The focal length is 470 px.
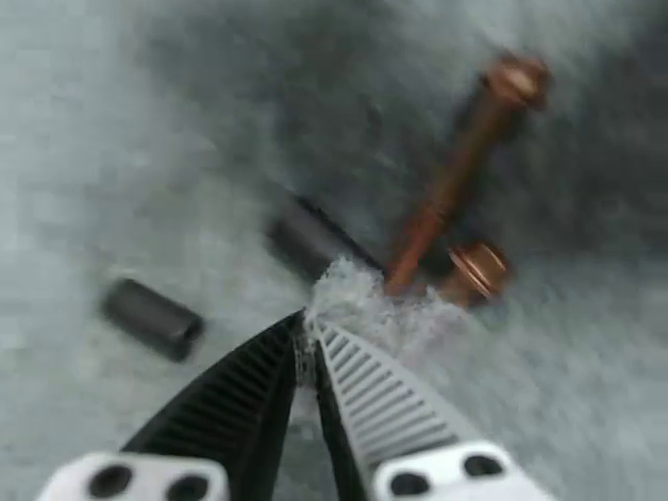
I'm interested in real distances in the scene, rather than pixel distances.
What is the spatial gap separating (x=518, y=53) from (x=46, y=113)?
19.9 centimetres

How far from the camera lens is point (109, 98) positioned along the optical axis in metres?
0.199

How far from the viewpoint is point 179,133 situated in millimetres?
186

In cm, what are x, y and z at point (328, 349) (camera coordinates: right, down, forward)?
(-0.1, 2.4, 11.4)

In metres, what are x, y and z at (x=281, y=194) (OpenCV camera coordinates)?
(-0.019, -0.021, 0.171)

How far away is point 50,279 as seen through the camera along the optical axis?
0.213 m

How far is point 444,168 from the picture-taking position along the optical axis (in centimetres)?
14.9

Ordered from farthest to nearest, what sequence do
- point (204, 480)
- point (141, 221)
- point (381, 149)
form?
point (141, 221) > point (381, 149) > point (204, 480)

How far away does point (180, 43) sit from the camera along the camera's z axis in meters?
0.186

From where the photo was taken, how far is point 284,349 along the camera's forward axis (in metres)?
0.116

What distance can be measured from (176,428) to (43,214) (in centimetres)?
17.2

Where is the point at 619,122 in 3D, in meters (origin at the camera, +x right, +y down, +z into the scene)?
(0.080, -0.036, 0.132)

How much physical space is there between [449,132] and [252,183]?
0.073m

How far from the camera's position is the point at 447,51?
0.487ft

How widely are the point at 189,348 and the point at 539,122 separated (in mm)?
148

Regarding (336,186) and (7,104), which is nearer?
(336,186)

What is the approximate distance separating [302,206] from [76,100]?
0.120m

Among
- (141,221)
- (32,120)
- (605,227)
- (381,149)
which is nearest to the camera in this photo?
(605,227)

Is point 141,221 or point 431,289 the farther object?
point 141,221

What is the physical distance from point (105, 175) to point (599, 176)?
18.5cm

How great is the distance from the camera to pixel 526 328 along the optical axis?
143mm

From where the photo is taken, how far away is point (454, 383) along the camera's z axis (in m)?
0.151

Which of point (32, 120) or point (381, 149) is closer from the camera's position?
point (381, 149)
